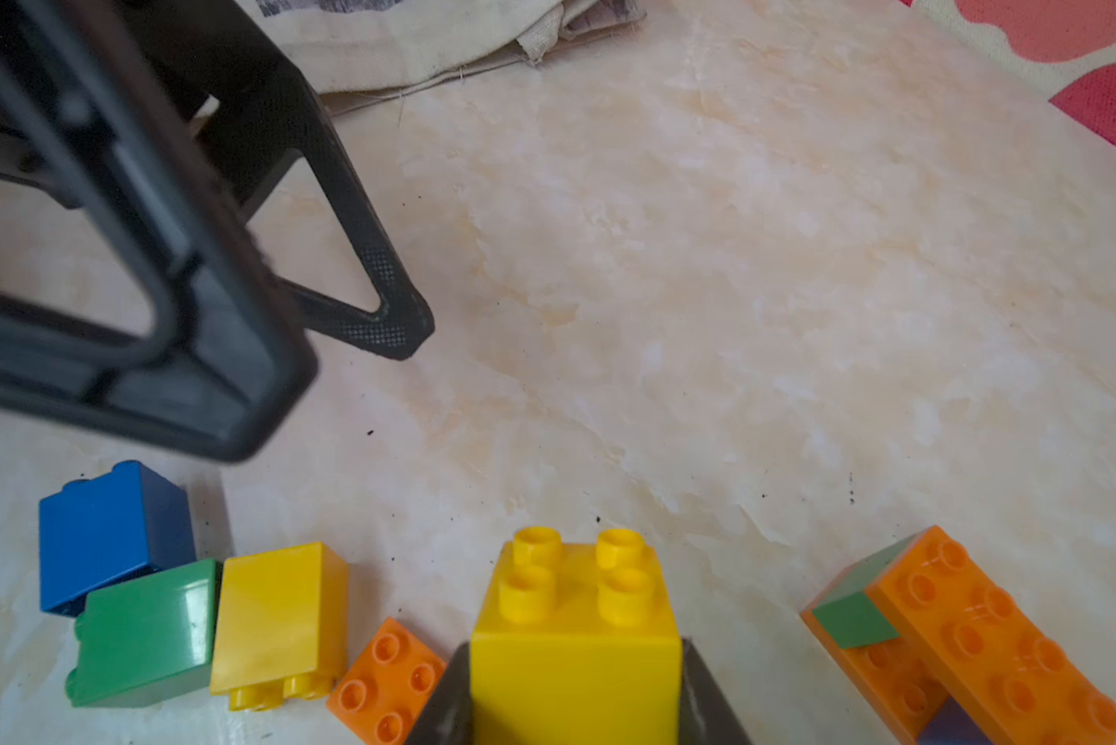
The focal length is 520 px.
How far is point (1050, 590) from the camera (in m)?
0.22
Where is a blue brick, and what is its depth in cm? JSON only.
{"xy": [114, 523], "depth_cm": 18.3}
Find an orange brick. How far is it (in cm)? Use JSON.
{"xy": [379, 698], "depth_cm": 17.9}
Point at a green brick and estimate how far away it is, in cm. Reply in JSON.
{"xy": [146, 627], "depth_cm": 16.7}
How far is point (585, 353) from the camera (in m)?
0.27
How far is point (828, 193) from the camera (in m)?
0.34
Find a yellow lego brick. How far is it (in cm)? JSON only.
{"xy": [577, 650], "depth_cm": 7.5}
